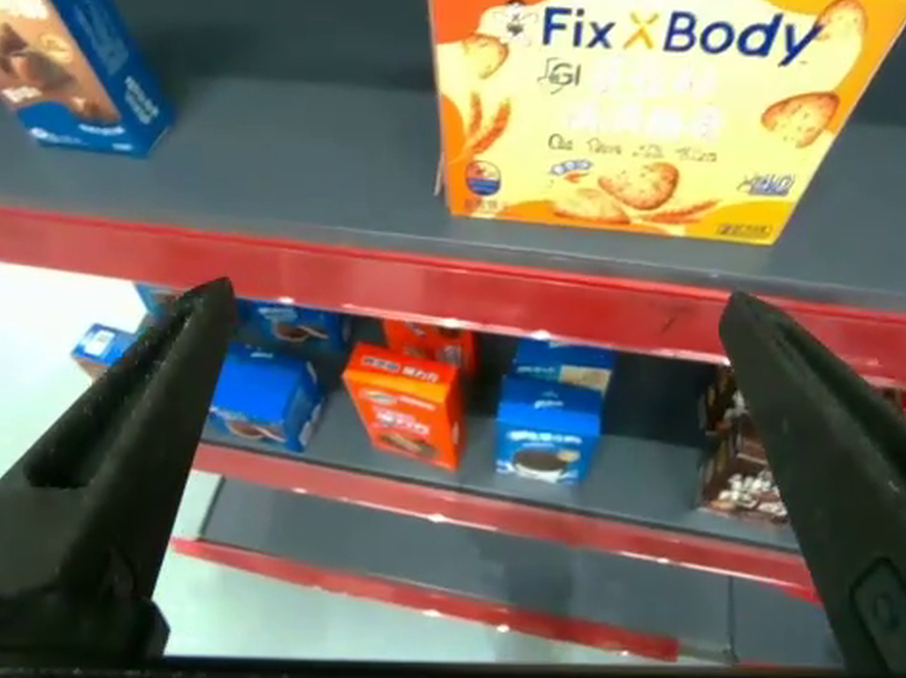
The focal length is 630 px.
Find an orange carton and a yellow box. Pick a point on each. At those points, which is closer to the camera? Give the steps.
Orange carton: at (431, 342), depth ≈ 72.2 cm
Yellow box: at (647, 105), depth ≈ 26.7 cm
Compare the depths: 26.7 < 72.2
Answer: yellow box
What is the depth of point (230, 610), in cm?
112.6
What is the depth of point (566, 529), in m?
0.678
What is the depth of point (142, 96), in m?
0.387
